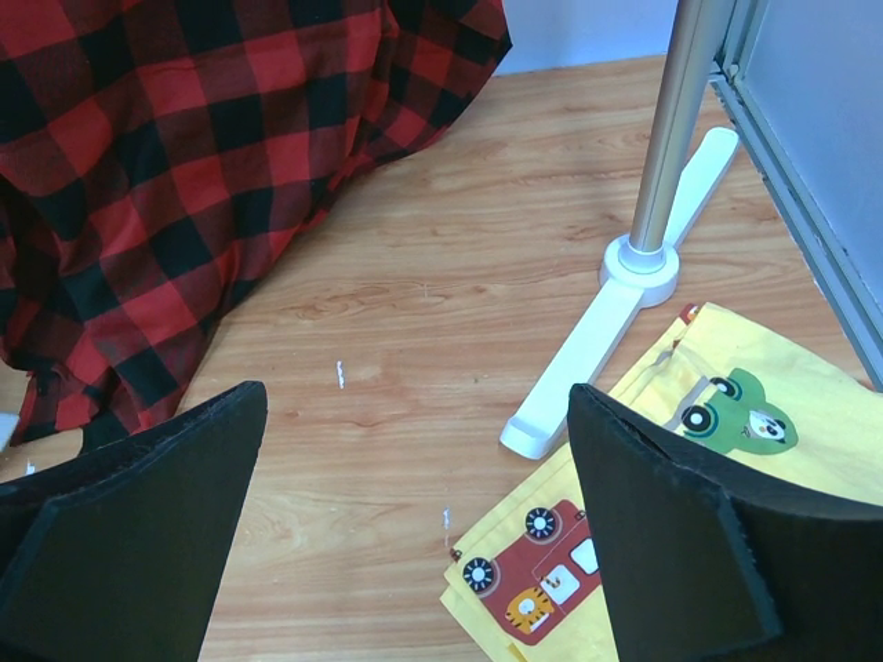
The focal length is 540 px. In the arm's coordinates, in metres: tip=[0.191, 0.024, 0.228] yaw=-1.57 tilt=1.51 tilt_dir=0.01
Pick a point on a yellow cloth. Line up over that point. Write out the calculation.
Yellow cloth: pixel (780, 410)
Going straight down, the gripper lands at: (478, 575)
Offset right in the picture ≈ 0.200 m
Offset up in the picture ≈ 0.090 m
Picture right, in the arm's axes = (cos(yaw), sin(yaw)) = (cos(-1.57), sin(-1.57)) = (0.001, -1.000)
Picture up, in the arm's axes = (-sin(yaw), cos(yaw)) = (1.000, 0.001)
Move = offset right · picture right + offset up · picture up = 0.200 · (0.001, -1.000) + 0.090 · (1.000, 0.001) = (0.090, -0.200) m
Target = tip + move = (0.191, 0.024) + (0.090, -0.200) = (0.281, -0.176) m
Distance to move = √(0.090² + (-0.200)²) = 0.219 m
Lined up to begin with (within 0.02 m)? 0.219 ≥ 0.02, so no
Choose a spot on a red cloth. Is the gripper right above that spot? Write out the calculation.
Red cloth: pixel (182, 134)
Going straight down, the gripper lands at: (478, 575)
Offset right in the picture ≈ -0.195 m
Offset up in the picture ≈ 0.277 m
Picture right, in the arm's axes = (cos(yaw), sin(yaw)) = (cos(-1.57), sin(-1.57)) = (0.001, -1.000)
Picture up, in the arm's axes = (-sin(yaw), cos(yaw)) = (1.000, 0.001)
Move = offset right · picture right + offset up · picture up = -0.195 · (0.001, -1.000) + 0.277 · (1.000, 0.001) = (0.277, 0.195) m
Target = tip + move = (0.191, 0.024) + (0.277, 0.195) = (0.468, 0.219) m
Distance to move = √(0.277² + 0.195²) = 0.339 m
Lined up (within 0.02 m)? 0.339 ≥ 0.02, so no
